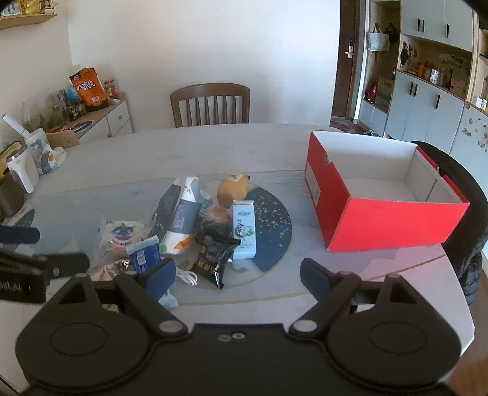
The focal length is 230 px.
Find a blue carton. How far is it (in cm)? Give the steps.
Location: (243, 209)
Endpoints: (233, 230), (255, 229)
Apparent size = √((255 − 233)² + (230 − 229)²) = 22 px
True size ≈ 2.9 cm
Distance from the camera = focal length × true size / apparent size = 230 × 2.9 / 22 = 30.3 cm
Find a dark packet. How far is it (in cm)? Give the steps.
Location: (217, 248)
Endpoints: (204, 277), (220, 234)
Apparent size = √((220 − 204)² + (277 − 234)²) = 46 px
True size ≈ 6.0 cm
Distance from the camera = focal length × true size / apparent size = 230 × 6.0 / 46 = 30.0 cm
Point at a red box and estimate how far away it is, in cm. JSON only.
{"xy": [378, 193], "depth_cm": 39.9}
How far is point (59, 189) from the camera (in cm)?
43.9
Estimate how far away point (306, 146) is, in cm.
54.3
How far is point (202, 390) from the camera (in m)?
0.036
